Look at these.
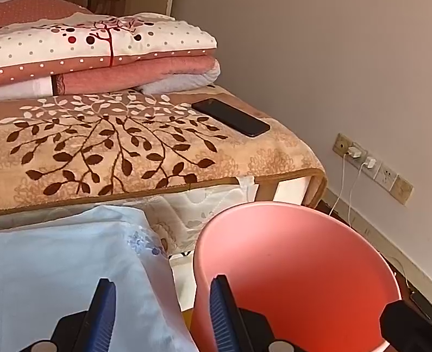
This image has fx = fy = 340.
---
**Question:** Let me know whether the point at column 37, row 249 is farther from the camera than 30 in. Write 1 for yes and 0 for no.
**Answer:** 0

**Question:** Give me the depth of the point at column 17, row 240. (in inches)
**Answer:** 10.7 in

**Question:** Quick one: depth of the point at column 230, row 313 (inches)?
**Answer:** 3.7 in

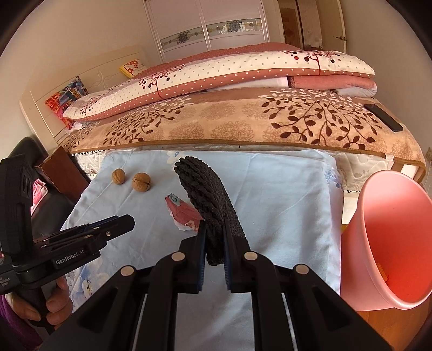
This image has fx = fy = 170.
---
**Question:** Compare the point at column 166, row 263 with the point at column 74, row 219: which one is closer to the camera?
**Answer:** The point at column 166, row 263

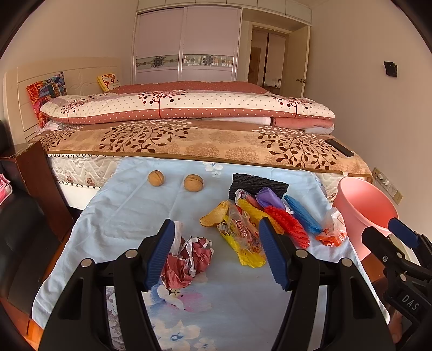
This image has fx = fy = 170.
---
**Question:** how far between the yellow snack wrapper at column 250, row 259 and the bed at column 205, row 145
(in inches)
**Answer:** 15.2 in

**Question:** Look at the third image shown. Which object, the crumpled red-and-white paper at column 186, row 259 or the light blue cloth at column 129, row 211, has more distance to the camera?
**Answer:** The light blue cloth

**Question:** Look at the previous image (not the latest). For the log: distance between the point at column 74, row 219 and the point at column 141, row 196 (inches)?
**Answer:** 7.6 in

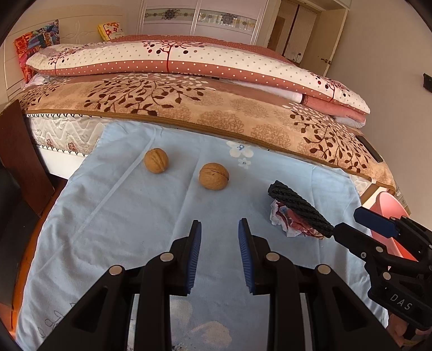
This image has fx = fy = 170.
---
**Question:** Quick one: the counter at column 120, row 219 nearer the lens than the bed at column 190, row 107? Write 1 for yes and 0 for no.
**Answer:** 1

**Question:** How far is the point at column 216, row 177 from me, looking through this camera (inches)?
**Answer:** 8.4 in

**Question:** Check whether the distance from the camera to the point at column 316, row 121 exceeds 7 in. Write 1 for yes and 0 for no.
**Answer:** 1

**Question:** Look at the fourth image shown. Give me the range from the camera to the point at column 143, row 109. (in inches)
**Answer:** 14.1 in

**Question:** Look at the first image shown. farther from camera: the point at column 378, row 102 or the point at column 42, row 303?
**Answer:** The point at column 378, row 102

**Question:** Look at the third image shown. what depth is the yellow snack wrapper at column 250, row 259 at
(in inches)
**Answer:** 7.6 in

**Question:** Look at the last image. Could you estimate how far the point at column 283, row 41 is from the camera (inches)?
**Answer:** 93.4 in

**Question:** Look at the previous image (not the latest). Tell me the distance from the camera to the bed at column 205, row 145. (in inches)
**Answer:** 20.2 in

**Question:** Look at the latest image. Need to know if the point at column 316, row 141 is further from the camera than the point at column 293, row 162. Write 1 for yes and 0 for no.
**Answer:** 1

